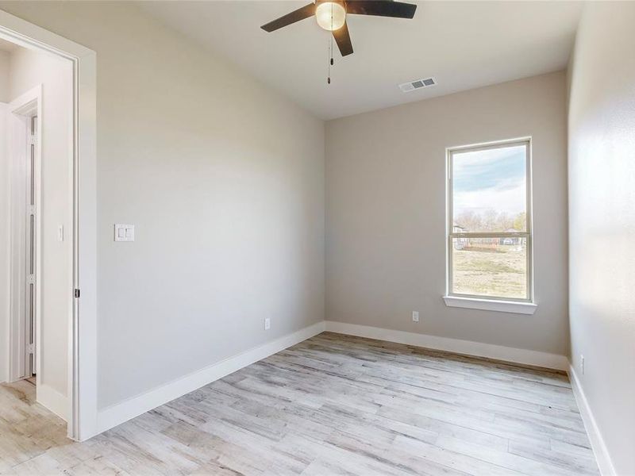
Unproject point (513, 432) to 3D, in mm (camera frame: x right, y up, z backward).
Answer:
(1332, -1324, -2125)

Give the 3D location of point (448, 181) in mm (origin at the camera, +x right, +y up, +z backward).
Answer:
(1588, 684, -3804)

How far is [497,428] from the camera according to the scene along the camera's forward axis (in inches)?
85.7

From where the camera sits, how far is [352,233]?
4.49 metres

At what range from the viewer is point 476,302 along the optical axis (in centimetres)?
355

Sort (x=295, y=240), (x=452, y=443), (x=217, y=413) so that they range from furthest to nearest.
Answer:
(x=295, y=240), (x=217, y=413), (x=452, y=443)

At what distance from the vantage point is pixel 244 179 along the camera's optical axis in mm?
3399

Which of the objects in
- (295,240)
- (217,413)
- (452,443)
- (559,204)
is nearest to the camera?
(452,443)

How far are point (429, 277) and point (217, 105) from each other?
3.00m

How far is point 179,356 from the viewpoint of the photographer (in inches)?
109

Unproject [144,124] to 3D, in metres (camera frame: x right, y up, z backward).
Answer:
(-1.31, 0.86, -2.52)

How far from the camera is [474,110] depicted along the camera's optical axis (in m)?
3.59

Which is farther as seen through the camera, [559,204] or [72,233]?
[559,204]

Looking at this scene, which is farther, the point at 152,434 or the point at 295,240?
the point at 295,240

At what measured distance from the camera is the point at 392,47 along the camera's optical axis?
2825 millimetres

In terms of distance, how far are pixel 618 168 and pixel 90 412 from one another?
11.0ft

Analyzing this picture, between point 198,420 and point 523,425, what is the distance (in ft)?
7.61

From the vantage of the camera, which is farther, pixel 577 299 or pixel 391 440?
pixel 577 299

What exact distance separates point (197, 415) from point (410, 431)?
156 cm

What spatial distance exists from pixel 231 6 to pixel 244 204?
169 centimetres

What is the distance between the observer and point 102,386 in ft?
7.45

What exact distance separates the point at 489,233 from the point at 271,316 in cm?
267

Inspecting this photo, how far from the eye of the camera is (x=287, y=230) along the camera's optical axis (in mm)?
4034
